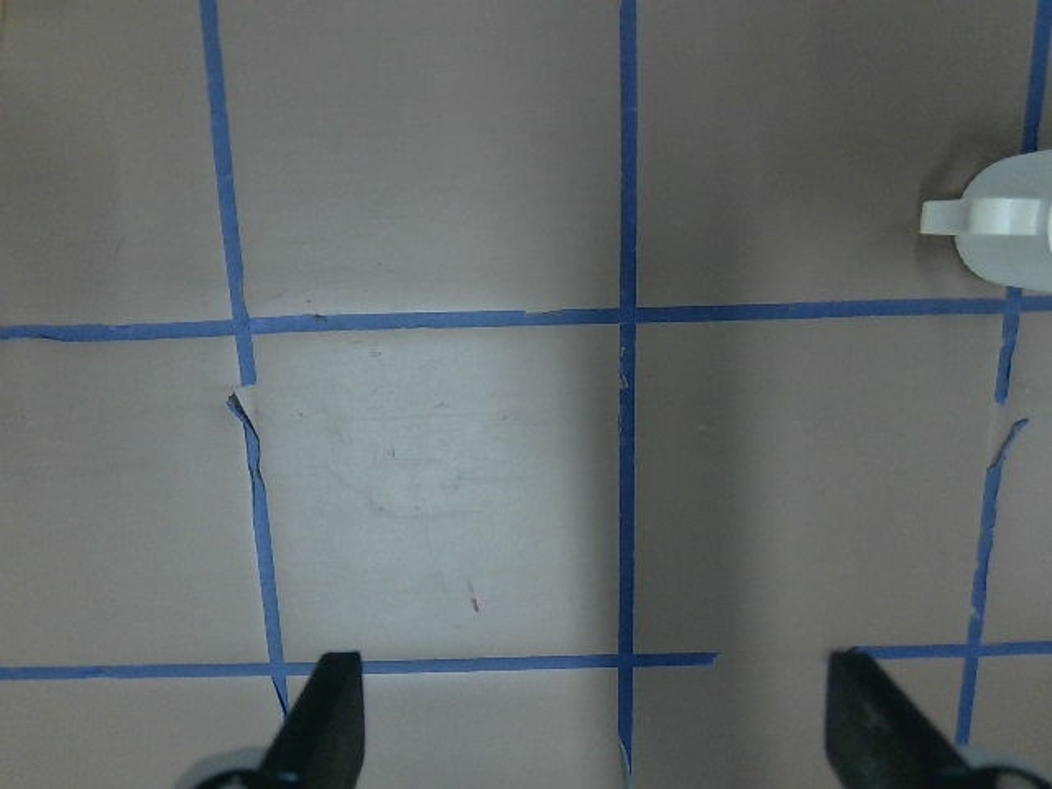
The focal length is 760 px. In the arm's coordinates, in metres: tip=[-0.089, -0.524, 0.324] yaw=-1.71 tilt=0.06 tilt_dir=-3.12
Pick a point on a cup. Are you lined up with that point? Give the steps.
Cup: at (1013, 222)
Spot straight below the gripper: (548, 399)
Gap right in the picture ≈ 0.233 m
Gap up in the picture ≈ 0.100 m
Picture right, in the arm's axes = (cos(yaw), sin(yaw)) = (cos(-1.71), sin(-1.71)) = (-0.139, -0.990)
Picture up, in the arm's axes = (-sin(yaw), cos(yaw)) = (0.990, -0.139)
Move = gap right · picture right + gap up · picture up = 0.233 · (-0.139, -0.990) + 0.100 · (0.990, -0.139) = (0.067, -0.245) m
New position = tip + move = (-0.089, -0.524) + (0.067, -0.245) = (-0.022, -0.769) m
Distance to move = √(0.067² + (-0.245)²) = 0.254 m
Lined up (within 0.02 m)? 0.254 ≥ 0.02, so no
